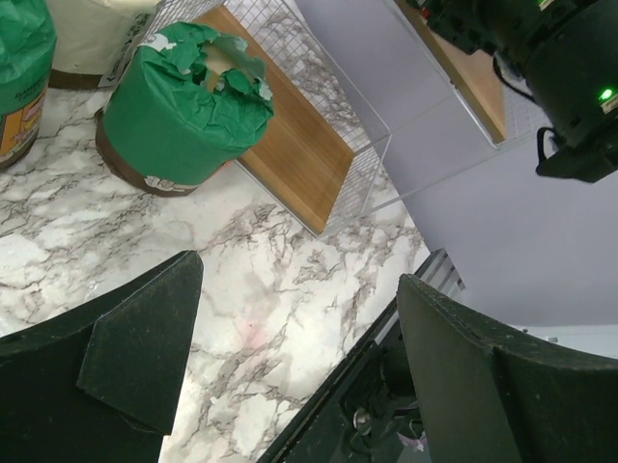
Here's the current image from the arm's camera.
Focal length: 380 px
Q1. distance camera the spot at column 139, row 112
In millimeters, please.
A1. 292 mm

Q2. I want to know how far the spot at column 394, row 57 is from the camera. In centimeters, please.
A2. 64.1 cm

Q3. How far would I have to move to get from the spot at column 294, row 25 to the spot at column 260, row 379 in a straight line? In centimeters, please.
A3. 57.1 cm

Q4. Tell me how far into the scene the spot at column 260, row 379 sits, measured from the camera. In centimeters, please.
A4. 38.3 cm

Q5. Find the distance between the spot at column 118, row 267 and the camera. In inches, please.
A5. 12.8 in

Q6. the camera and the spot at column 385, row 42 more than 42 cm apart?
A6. yes

